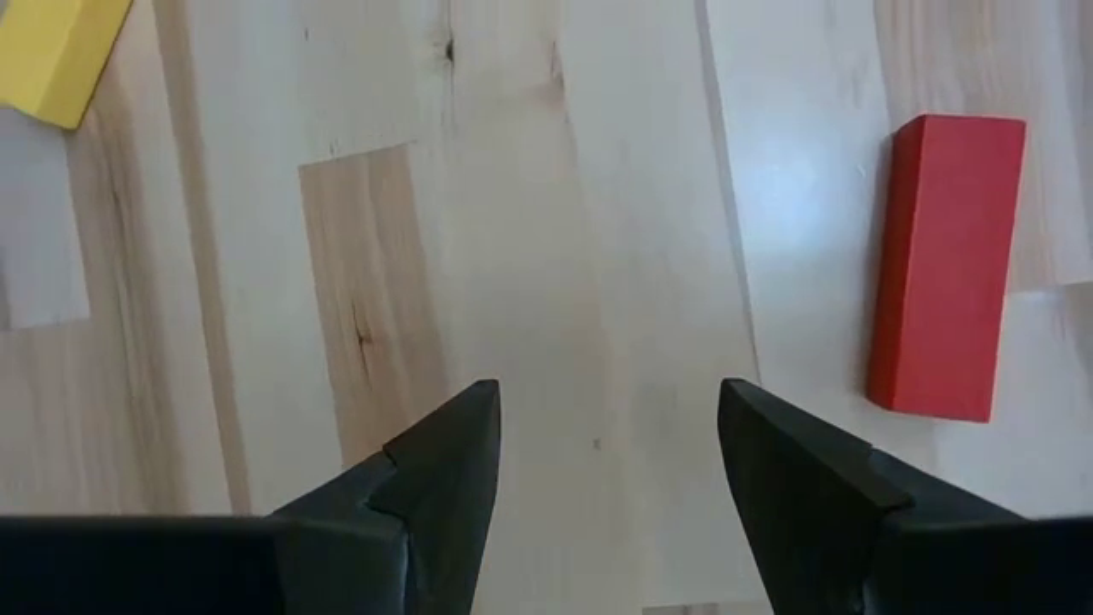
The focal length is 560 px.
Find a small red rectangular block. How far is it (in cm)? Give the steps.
Location: (958, 154)
Endpoints: (928, 414), (961, 117)
Size in the image = √((961 − 928)² + (414 − 117)²) = 299 px
Physical size ≈ 7.3 cm
Distance from the camera = focal length × physical size ÷ size in the image = 560 × 7.3 ÷ 299 = 13.7 cm
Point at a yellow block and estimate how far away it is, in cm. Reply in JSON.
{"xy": [58, 33], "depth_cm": 17.4}
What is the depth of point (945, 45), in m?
0.147
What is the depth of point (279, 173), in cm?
17.9
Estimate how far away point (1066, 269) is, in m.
0.144
